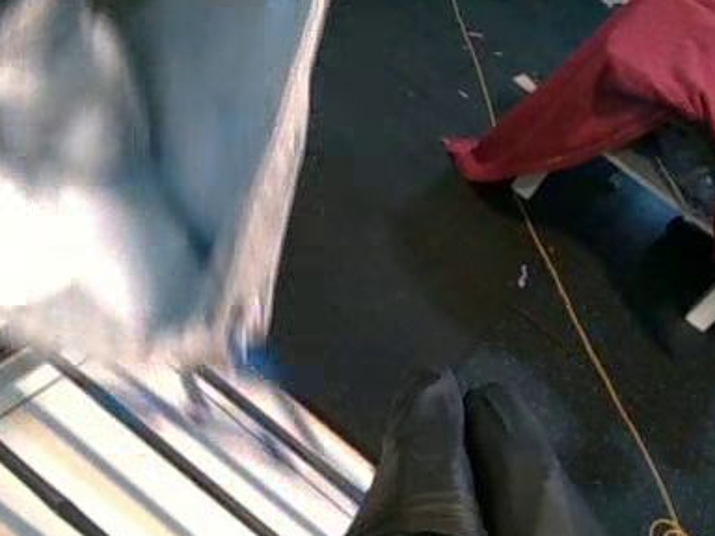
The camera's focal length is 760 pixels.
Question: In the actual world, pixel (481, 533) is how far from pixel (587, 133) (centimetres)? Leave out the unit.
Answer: 129.8

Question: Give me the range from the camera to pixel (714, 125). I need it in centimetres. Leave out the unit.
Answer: 117.5

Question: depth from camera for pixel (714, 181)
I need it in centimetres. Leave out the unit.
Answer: 134.4

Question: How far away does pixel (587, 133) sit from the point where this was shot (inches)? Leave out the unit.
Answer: 50.6

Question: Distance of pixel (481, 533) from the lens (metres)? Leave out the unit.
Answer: 0.068

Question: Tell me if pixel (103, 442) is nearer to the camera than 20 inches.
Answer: No

